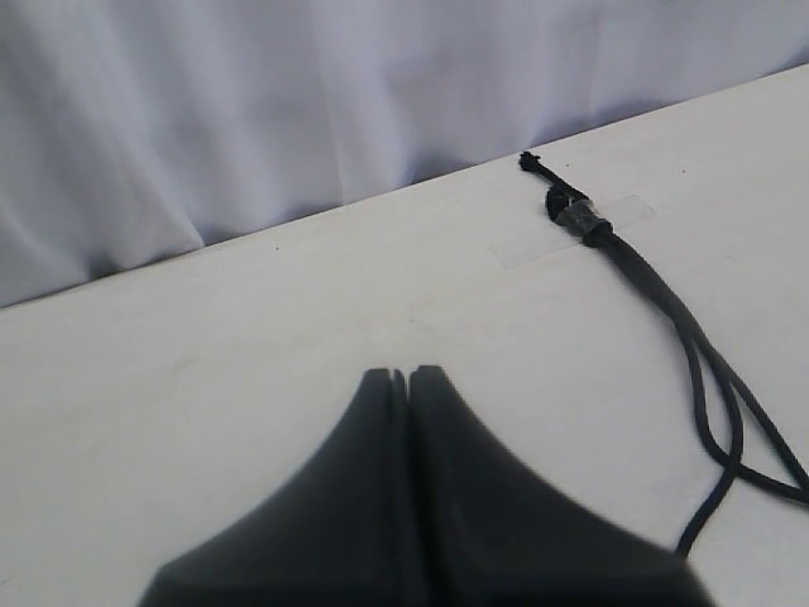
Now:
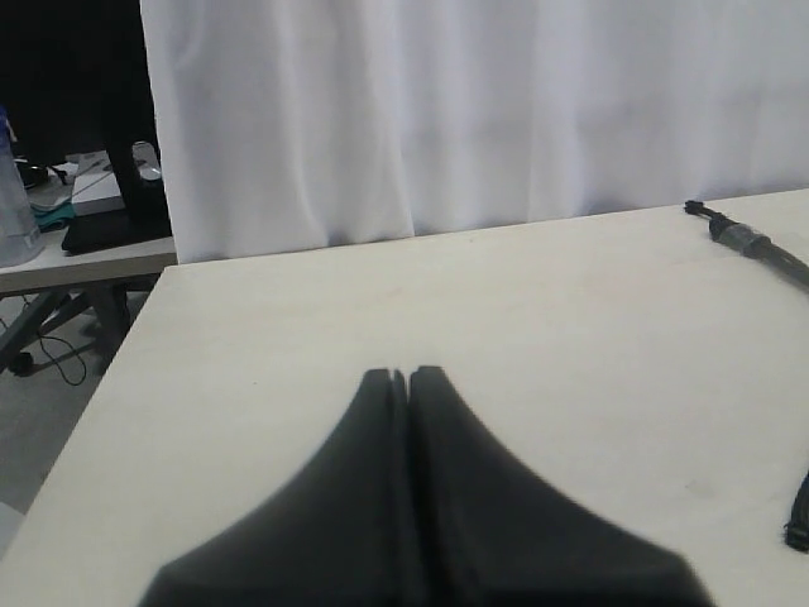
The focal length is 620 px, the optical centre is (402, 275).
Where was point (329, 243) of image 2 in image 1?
[90, 275]
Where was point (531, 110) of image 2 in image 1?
[321, 77]
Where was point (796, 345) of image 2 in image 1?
[639, 403]
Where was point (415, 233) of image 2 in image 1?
[204, 242]
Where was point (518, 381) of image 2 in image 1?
hidden
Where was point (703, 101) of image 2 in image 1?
[533, 34]
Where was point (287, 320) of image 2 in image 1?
[38, 441]
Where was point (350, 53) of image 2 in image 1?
[23, 53]
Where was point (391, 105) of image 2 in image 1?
[116, 107]
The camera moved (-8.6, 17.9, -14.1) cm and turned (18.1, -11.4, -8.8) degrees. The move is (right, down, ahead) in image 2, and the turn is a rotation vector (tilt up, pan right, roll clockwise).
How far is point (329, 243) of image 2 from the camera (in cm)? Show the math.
Match in image 1: (90, 275)
Lens distortion: small
Corrected for the turn = (90, 275) rotated by (-18.1, 11.4, 8.8) degrees = (213, 432)
Shift in y = 432 - 243 = 189 px
Pixels from centre = 432 - 275 = 157 px
Depth = (focal length * move down - pixels from centre * move ahead) / shift = (620 * 17.9 - 157 * (-14.1)) / 189 = (11098 - (-2213.7)) / 189 = 13311.7 / 189 = 70.4 cm
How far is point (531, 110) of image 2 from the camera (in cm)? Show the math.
Match in image 1: (321, 77)
Lens distortion: small
Corrected for the turn = (321, 77) rotated by (-18.1, 11.4, 8.8) degrees = (461, 279)
Shift in y = 279 - 110 = 169 px
Pixels from centre = 279 - 275 = 4 px
Depth = (focal length * move down - pixels from centre * move ahead) / shift = (620 * 17.9 - 4 * (-14.1)) / 169 = (11098 - (-56.4)) / 169 = 11154.4 / 169 = 66.0 cm
